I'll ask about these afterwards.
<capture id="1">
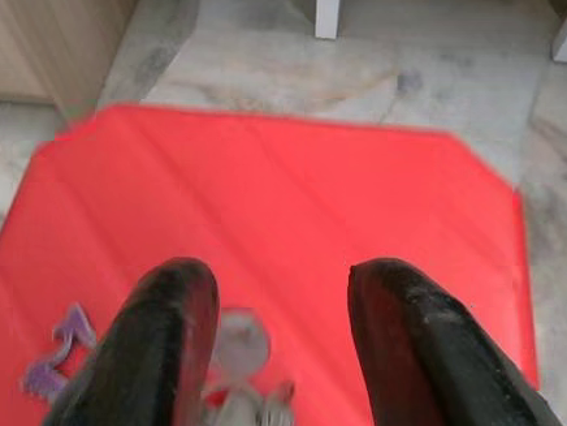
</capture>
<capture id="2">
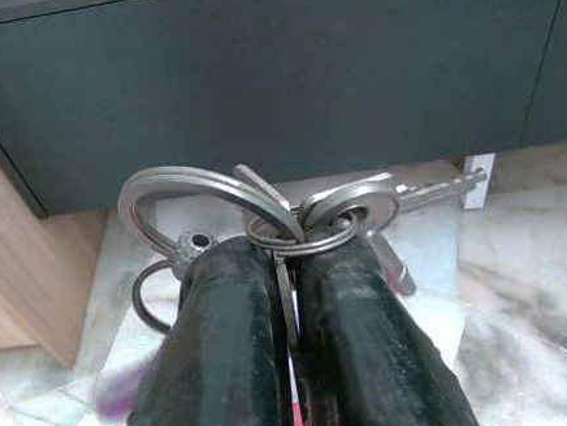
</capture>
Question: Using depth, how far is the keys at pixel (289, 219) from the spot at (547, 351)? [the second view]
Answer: 86.6cm

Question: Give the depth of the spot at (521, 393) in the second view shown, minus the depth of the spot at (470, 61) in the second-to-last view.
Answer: -12.8cm

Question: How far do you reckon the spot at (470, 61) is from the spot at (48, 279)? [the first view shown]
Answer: 83.6cm

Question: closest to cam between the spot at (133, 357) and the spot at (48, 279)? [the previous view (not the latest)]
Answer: the spot at (133, 357)

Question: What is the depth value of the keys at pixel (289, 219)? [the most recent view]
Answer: 8.5cm

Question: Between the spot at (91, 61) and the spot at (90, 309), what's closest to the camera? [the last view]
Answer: the spot at (91, 61)

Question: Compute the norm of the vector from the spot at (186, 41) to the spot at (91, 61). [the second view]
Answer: 12.6cm

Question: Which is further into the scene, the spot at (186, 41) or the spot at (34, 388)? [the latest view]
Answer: the spot at (34, 388)

